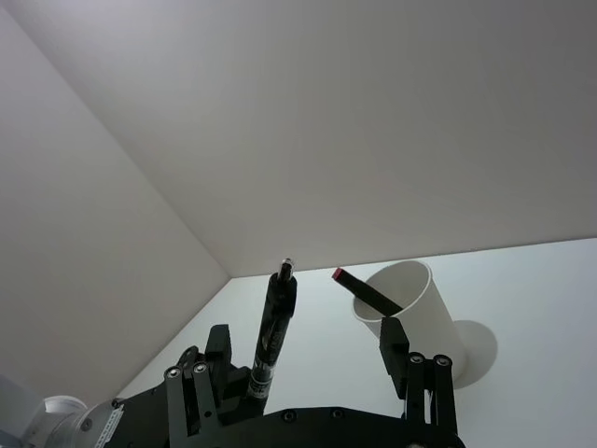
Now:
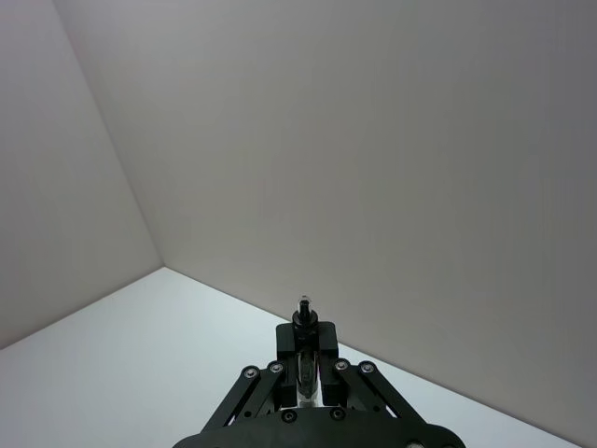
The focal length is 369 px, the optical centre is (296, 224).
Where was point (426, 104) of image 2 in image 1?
[376, 51]
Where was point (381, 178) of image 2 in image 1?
[369, 115]
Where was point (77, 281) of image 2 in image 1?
[170, 309]
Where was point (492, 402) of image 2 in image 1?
[513, 243]
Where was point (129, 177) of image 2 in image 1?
[180, 215]
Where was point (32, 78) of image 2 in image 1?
[88, 163]
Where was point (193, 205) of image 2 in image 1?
[240, 210]
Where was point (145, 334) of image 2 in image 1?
[239, 323]
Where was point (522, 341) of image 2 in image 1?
[508, 182]
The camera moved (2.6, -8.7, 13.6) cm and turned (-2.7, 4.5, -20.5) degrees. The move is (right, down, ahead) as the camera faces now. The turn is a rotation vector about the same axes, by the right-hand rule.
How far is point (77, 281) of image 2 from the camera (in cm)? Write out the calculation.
In image 1: (170, 309)
Lens distortion: small
With the camera's turn undone = (170, 309) rotated by (2.7, -4.5, 20.5) degrees = (119, 238)
Shift in y = 238 - 281 = -43 px
Pixels from centre = 238 - 224 = 14 px
Depth = (focal length * move down - pixels from centre * move ahead) / shift = (369 * (-8.7) - 14 * 13.6) / (-43) = (-3210.3 - 190.4) / (-43) = -3400.7 / (-43) = 79.1 cm
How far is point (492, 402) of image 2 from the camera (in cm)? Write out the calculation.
In image 1: (513, 243)
Lens distortion: small
With the camera's turn undone = (513, 243) rotated by (2.7, -4.5, 20.5) degrees = (459, 292)
Shift in y = 292 - 402 = -110 px
Pixels from centre = 292 - 224 = 68 px
Depth = (focal length * move down - pixels from centre * move ahead) / shift = (369 * (-8.7) - 68 * 13.6) / (-110) = (-3210.3 - 924.8) / (-110) = -4135.1 / (-110) = 37.6 cm
